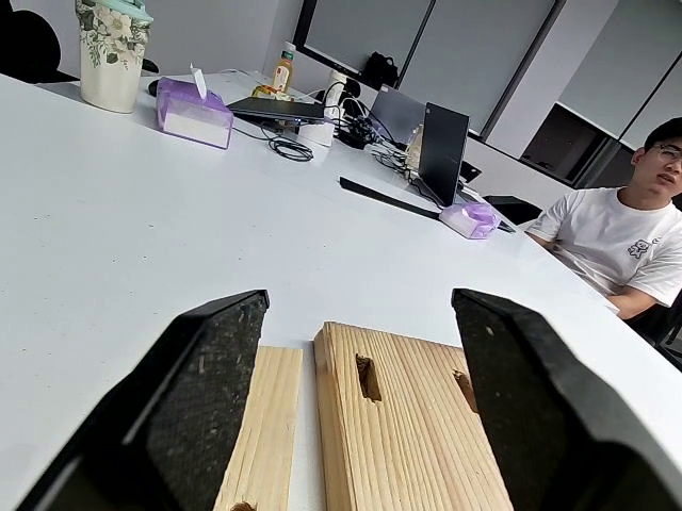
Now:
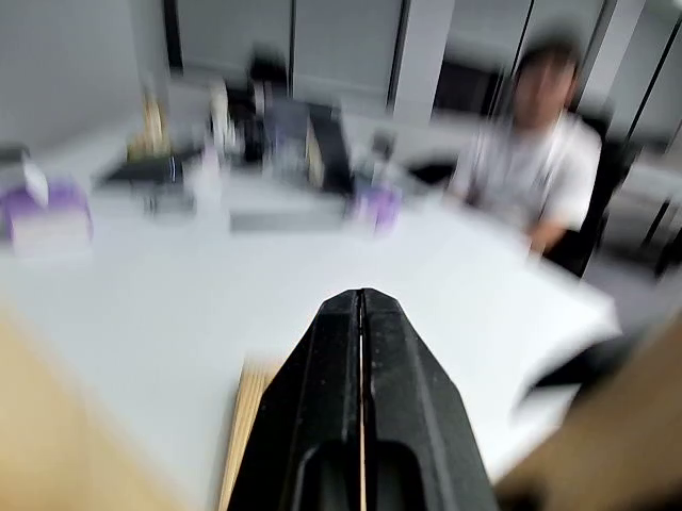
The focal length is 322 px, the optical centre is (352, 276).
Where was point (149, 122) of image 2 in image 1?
[276, 79]
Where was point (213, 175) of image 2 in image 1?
[328, 140]
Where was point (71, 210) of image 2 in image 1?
[218, 117]
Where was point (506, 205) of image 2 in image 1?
[588, 269]
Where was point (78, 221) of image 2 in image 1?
[220, 129]
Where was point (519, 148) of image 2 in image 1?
[621, 216]
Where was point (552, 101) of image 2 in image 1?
[674, 180]
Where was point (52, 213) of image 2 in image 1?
[203, 111]
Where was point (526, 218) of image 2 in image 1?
[605, 288]
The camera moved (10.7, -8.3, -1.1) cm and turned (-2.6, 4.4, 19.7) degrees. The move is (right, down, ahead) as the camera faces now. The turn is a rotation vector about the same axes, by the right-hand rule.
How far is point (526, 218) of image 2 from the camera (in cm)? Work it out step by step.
Match in image 1: (605, 288)
Lens distortion: small
Without the rotation = (605, 288) rotated by (2.6, -4.4, -19.7) degrees = (556, 196)
Parallax in x = 556 - 526 = 30 px
Pixels from centre = 556 - 352 = 204 px
Depth = (focal length * move right - pixels from centre * move ahead) / parallax = (322 * 10.7 - 204 * (-1.1)) / 30 = (3445.4 - (-224.4)) / 30 = 3669.8 / 30 = 122.3 cm
